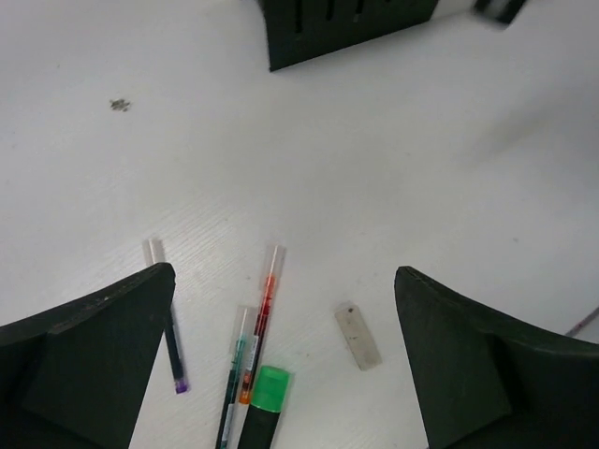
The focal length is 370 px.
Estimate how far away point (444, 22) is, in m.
0.400
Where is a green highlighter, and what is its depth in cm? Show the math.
Location: (271, 385)
Opposite edges: (250, 406), (279, 414)
Size in the image = √((279 - 250)² + (414 - 406)²) = 30 px
Actual size ≈ 2.6 cm
Distance from the camera = focal length · actual size / size in the image = 370 · 2.6 / 30 = 32.1 cm
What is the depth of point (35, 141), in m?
0.369
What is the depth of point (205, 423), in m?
0.313
